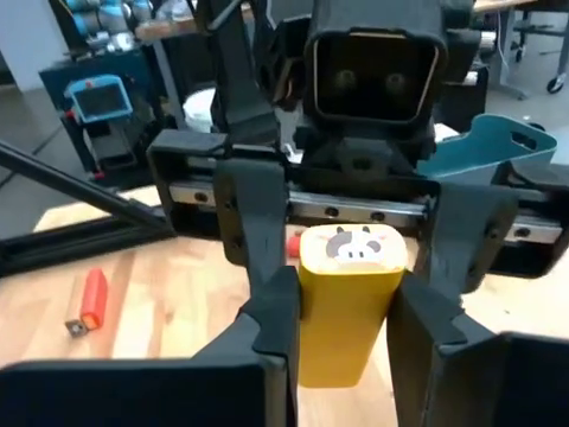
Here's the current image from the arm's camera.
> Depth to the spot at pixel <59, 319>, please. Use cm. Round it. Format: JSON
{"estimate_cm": 43}
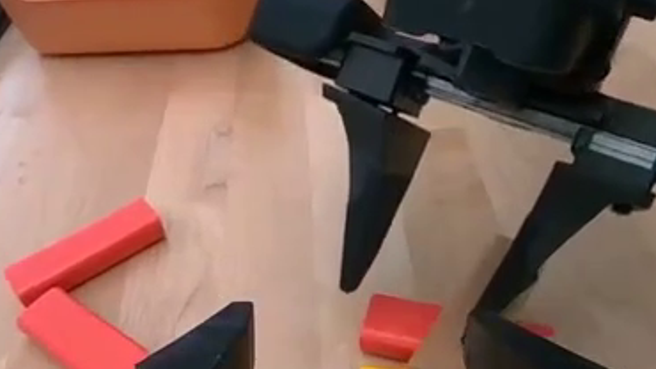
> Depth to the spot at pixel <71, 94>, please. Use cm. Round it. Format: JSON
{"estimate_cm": 41}
